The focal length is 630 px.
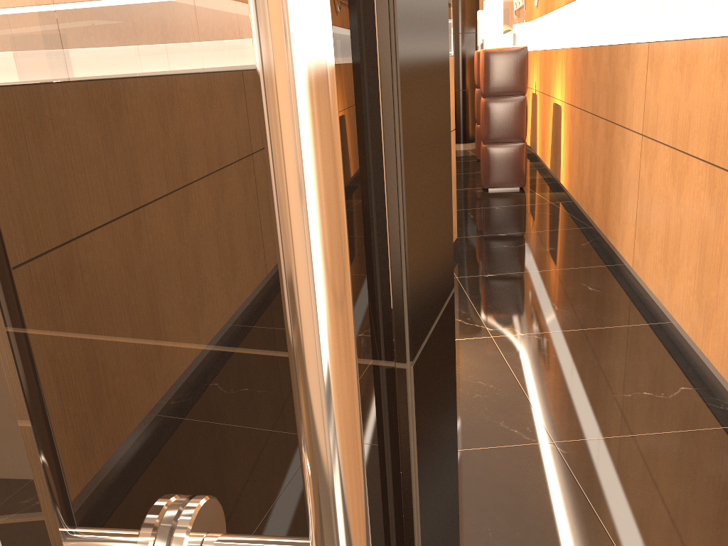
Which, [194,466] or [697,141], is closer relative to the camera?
[194,466]

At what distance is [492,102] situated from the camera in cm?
667

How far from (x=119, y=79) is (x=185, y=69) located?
0.06 meters

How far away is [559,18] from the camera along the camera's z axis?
658 cm

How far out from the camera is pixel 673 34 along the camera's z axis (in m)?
3.16

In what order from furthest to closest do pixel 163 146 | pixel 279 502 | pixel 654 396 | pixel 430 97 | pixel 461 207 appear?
pixel 461 207
pixel 654 396
pixel 430 97
pixel 279 502
pixel 163 146

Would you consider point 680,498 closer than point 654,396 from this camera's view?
Yes

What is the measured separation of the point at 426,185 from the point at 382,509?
22.4 inches

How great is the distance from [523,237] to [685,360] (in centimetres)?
230

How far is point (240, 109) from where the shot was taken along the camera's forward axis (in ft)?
1.11

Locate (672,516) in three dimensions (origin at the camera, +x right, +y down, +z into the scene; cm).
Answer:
(99, 78, 202)

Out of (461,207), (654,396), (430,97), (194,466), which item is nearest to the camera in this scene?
(194,466)

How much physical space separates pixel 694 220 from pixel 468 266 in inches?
71.7

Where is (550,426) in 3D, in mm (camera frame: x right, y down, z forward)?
(754, 622, 2549)

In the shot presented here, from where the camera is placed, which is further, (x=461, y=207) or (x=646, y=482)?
(x=461, y=207)

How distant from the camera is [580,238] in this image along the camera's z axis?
5.04 metres

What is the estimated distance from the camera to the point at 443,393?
55.1 inches

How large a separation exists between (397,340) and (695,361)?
244 cm

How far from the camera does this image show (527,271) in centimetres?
436

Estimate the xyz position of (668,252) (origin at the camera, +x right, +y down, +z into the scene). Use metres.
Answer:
(1.59, -0.11, 3.28)

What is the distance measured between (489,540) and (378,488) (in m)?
1.30

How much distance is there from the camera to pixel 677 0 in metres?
3.10

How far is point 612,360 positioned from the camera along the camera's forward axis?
3.05 m
